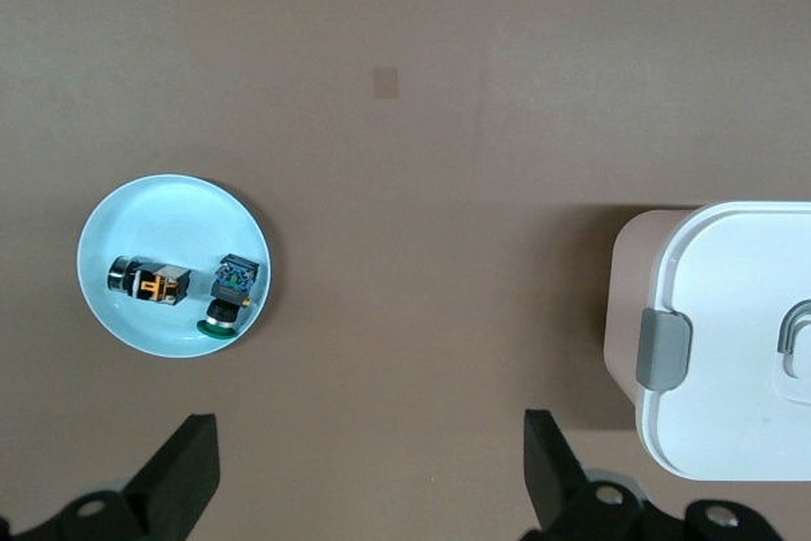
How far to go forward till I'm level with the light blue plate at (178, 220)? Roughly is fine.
36 cm
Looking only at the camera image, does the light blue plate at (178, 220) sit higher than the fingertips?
yes
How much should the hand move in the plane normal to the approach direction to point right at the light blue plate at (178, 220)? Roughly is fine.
22 cm to the left, 4 cm up
